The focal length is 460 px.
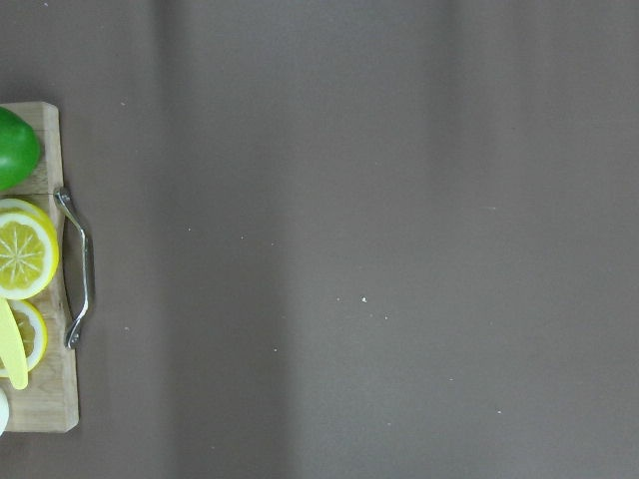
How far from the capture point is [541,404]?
32.2 centimetres

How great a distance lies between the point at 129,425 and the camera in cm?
34.8

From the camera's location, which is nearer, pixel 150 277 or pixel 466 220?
pixel 466 220

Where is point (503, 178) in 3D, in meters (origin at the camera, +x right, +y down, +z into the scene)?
(0.125, -0.041, 0.315)

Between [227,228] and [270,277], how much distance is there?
0.156 ft

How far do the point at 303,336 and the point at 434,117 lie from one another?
18.0 cm

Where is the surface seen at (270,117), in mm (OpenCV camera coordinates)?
(-36, -85, 325)

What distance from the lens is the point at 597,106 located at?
307 millimetres

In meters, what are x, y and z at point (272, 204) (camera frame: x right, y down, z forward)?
(-0.035, -0.024, 0.329)

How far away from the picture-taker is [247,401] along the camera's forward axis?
339 mm

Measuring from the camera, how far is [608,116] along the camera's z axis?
0.307 m

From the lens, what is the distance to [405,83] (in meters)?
0.316

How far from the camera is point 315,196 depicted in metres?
0.326

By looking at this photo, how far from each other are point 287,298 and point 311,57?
0.560 feet

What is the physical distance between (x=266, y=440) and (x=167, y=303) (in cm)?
12.4

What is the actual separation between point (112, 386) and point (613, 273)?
36.8 centimetres

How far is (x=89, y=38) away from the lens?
33.2 centimetres

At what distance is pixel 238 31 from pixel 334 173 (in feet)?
0.395

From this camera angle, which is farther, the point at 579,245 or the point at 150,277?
the point at 150,277

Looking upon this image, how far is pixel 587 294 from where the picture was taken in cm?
31.5

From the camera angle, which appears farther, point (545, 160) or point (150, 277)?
point (150, 277)
